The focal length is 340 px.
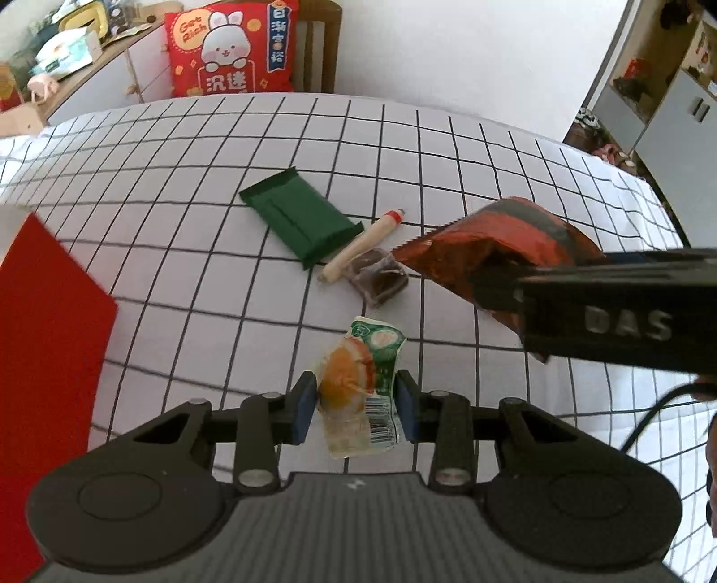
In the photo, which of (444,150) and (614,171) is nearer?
(444,150)

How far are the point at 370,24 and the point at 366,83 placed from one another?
20.1 cm

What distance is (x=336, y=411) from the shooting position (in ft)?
0.44

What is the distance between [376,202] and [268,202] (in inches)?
3.30

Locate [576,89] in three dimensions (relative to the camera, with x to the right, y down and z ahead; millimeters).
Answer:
(717, -681, 748)

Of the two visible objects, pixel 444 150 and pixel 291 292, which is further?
pixel 444 150

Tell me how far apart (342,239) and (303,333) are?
0.233 ft

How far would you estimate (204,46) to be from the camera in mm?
592

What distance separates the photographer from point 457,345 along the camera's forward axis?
20.6cm

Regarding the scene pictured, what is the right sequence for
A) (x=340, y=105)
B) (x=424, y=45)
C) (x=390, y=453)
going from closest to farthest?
(x=390, y=453)
(x=340, y=105)
(x=424, y=45)

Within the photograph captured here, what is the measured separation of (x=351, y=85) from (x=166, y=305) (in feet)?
3.08

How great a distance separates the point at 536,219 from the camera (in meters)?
0.13

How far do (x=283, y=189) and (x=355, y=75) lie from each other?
83.2 centimetres

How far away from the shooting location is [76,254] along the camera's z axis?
217 millimetres

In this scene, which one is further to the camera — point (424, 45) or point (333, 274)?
point (424, 45)

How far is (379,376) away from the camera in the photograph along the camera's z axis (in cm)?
13.7

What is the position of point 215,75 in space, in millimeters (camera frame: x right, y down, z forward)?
(-354, -567, 656)

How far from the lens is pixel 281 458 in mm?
166

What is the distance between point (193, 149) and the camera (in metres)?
0.28

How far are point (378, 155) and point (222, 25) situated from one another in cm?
69.6

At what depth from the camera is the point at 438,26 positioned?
0.67 metres

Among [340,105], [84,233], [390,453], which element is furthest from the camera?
[340,105]

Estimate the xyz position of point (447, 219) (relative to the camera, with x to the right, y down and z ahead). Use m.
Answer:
(0.073, -0.063, 0.255)
